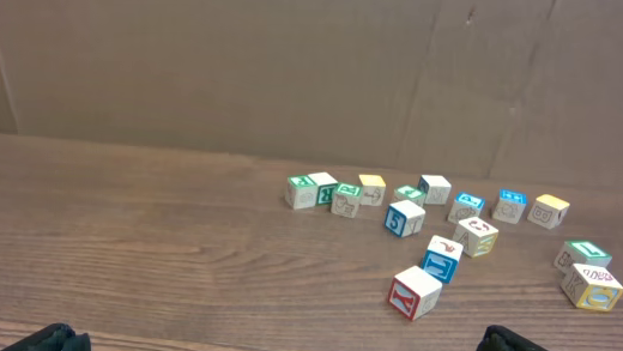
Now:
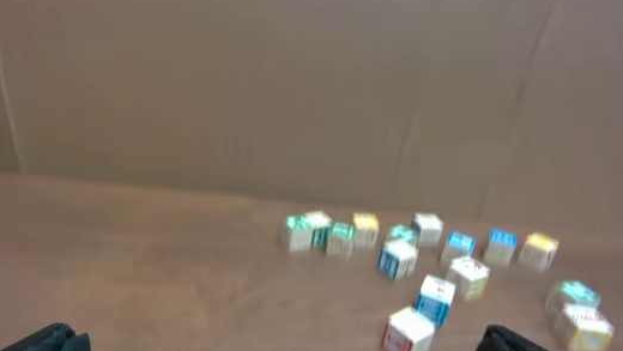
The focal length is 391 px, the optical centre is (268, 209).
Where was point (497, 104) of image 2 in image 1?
[512, 57]
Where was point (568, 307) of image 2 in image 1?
[577, 266]
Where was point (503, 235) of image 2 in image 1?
[513, 195]
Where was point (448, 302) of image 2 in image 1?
[456, 260]
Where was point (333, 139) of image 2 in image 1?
[338, 96]
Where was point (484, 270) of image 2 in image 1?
[492, 230]
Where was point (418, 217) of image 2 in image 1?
[425, 178]
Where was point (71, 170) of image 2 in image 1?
[69, 132]
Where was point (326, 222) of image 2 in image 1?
[331, 182]
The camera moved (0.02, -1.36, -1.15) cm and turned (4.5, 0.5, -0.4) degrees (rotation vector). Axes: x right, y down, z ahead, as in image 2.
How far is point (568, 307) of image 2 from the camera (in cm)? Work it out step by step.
Same point in image 1: (577, 266)
Lens distortion: small
Corrected for the turn = (577, 266) rotated by (-4.5, -0.5, 0.4) degrees = (576, 299)
Shift in x = 576 - 568 = 8 px, too small to triangulate
Depth ≈ 38.2 cm
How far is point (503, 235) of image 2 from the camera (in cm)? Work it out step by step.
Same point in image 1: (513, 195)
Lens distortion: small
Corrected for the turn = (513, 195) rotated by (-4.5, -0.5, 0.4) degrees = (508, 227)
Shift in y = 227 - 235 = -8 px, too small to triangulate
Depth ≈ 50.9 cm
